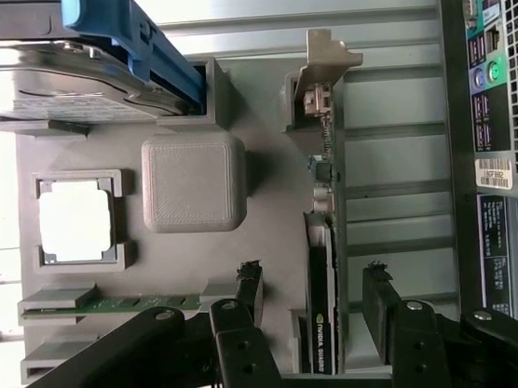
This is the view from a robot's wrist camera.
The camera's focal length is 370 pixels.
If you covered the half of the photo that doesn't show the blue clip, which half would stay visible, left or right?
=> left
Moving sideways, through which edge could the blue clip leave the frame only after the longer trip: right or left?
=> right
